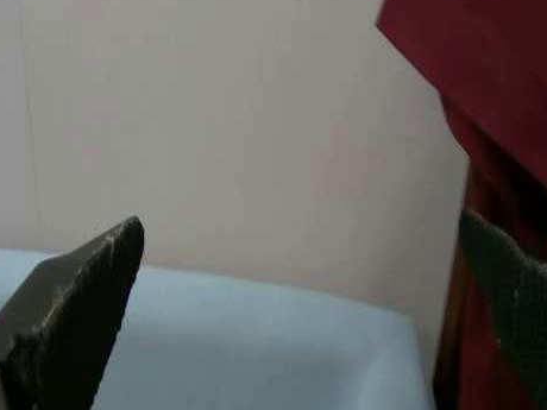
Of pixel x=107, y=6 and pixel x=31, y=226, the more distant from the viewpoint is pixel x=31, y=226.
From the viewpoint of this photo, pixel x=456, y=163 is 0.59 m away.
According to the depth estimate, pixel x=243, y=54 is 0.58 m from the camera.
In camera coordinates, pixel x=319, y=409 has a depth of 0.54 m.
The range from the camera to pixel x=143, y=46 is 0.59 m.
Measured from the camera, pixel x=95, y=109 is 0.61 m away.
